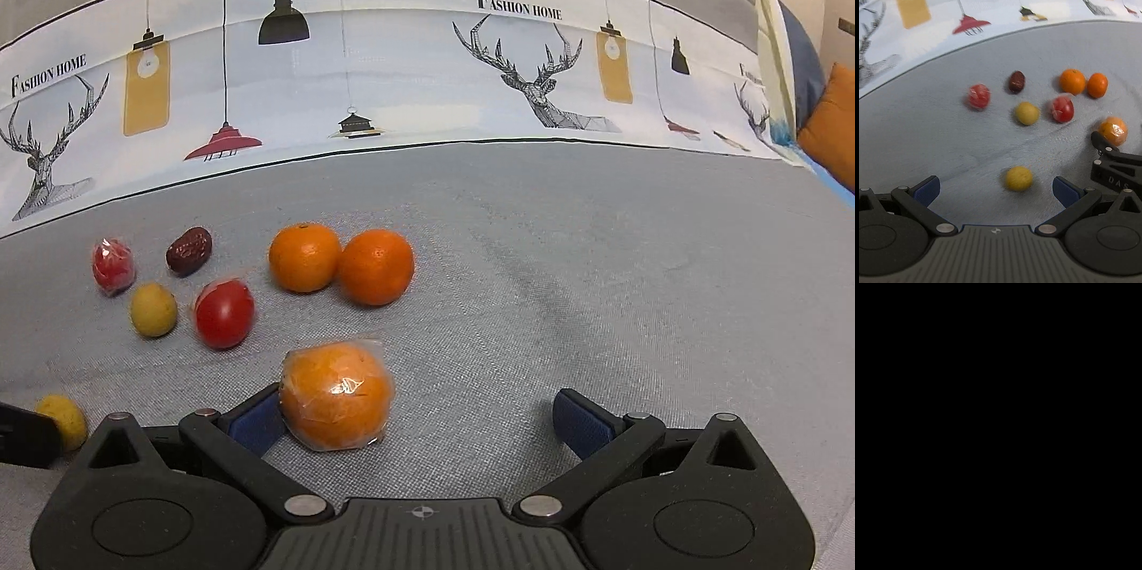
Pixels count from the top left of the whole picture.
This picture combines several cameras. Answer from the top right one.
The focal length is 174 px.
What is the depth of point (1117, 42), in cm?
28.1
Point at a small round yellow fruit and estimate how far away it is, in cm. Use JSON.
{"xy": [1018, 178], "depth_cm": 16.3}
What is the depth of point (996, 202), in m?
0.17
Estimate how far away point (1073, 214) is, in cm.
6.8
